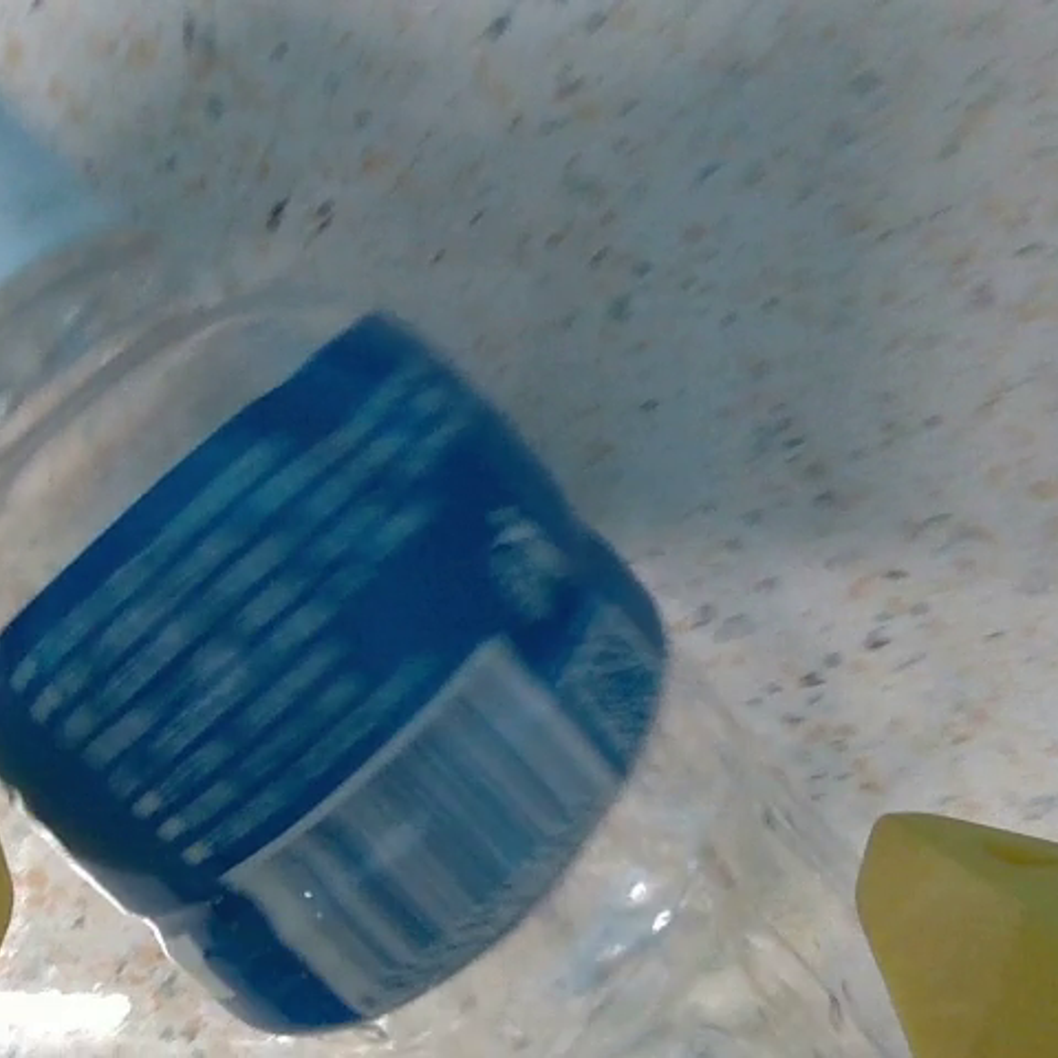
Prompt: Pushing it toward the image centre, which direction does the blue-labelled bottle at <289, 640> go: left or right?
Response: right

Prompt: Would pulling the blue-labelled bottle at <289, 640> to the right bring it closer to the centre of the photo?
Response: yes

